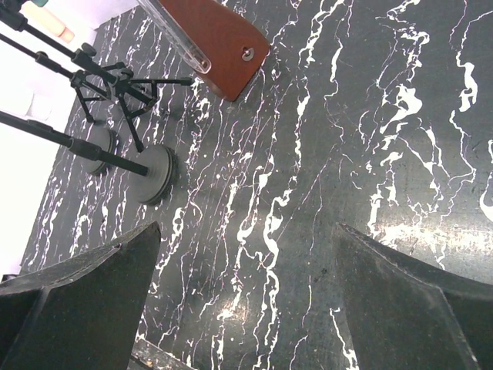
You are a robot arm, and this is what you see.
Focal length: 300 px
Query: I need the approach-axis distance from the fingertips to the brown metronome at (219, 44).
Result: About 33.5 centimetres.
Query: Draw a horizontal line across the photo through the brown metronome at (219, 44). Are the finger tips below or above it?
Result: In the photo, the finger tips are below the brown metronome at (219, 44).
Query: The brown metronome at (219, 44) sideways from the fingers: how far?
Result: It comes to 3.6 centimetres left.
